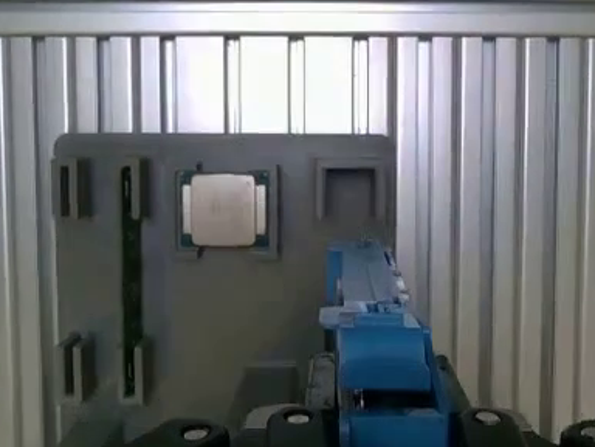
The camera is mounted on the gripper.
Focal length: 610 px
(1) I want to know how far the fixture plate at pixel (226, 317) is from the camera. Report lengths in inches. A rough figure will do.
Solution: 15 in
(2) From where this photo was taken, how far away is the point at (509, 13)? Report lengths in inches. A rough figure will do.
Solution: 14 in
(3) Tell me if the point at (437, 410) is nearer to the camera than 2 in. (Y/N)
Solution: N
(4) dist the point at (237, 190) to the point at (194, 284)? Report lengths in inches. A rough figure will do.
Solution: 3 in
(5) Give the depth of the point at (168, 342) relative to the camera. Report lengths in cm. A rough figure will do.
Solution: 39 cm
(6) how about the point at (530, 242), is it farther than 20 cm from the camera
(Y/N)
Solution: Y
